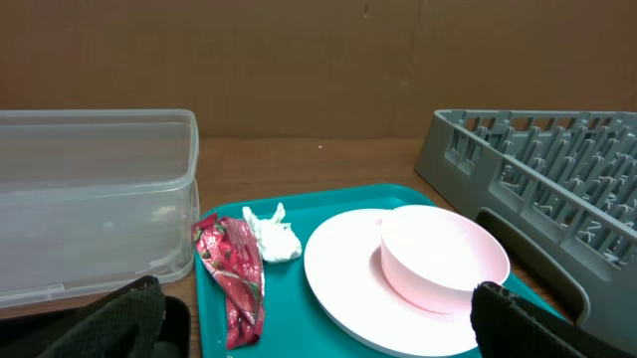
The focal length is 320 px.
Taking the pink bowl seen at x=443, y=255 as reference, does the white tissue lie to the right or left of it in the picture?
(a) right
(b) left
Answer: (b)
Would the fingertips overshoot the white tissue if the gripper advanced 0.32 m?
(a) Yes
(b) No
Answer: (a)
